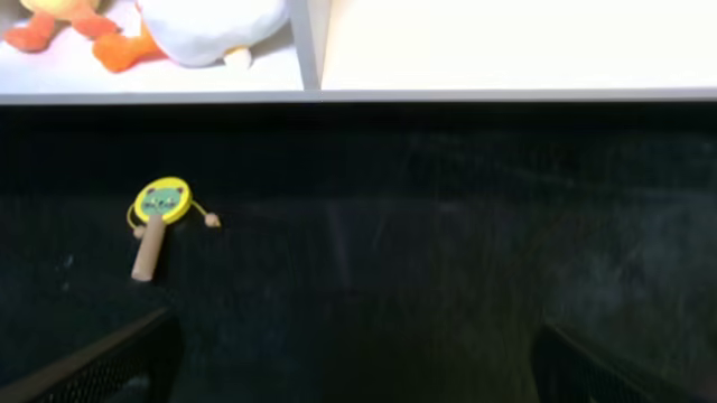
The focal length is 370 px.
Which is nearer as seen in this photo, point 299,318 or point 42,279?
point 299,318

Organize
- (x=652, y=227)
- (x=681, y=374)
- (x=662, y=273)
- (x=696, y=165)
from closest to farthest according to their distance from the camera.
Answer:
1. (x=681, y=374)
2. (x=662, y=273)
3. (x=652, y=227)
4. (x=696, y=165)

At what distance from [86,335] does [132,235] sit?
0.088m

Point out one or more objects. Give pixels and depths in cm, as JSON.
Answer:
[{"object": "rattle drum", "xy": [158, 218], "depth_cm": 32.5}, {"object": "soft white plush duck", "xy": [214, 28], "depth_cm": 27.4}]

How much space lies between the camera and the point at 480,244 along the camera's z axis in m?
0.312

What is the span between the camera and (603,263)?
299mm

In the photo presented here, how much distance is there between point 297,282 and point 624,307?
25.6 cm

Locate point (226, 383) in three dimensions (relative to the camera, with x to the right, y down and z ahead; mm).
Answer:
(-94, 130, 264)

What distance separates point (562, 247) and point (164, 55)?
382mm

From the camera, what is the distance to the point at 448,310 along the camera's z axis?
0.284m

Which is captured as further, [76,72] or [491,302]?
[76,72]

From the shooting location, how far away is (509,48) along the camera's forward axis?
12.25 inches

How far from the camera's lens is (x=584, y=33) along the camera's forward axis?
0.320 meters

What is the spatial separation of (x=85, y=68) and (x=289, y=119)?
184mm

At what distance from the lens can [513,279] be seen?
0.295 meters

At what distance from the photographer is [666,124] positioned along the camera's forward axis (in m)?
0.371

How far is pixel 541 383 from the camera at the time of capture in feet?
0.300

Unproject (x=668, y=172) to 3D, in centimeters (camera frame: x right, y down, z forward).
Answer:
(29.2, -3.0, 34.1)
